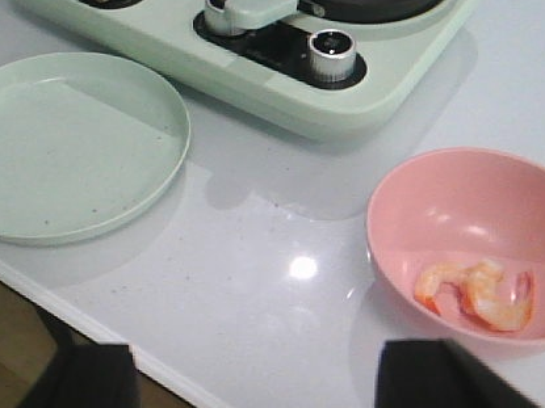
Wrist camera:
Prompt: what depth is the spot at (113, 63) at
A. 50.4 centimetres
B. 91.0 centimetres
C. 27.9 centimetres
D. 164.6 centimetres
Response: A.

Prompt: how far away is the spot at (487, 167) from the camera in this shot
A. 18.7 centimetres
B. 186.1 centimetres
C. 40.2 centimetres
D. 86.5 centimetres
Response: C.

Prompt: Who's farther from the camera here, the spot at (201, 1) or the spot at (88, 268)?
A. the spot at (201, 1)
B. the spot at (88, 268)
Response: A.

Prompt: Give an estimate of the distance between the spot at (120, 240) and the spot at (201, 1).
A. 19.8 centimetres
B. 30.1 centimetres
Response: A.

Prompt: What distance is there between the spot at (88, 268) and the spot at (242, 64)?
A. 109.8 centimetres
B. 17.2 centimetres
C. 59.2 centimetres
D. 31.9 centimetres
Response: B.

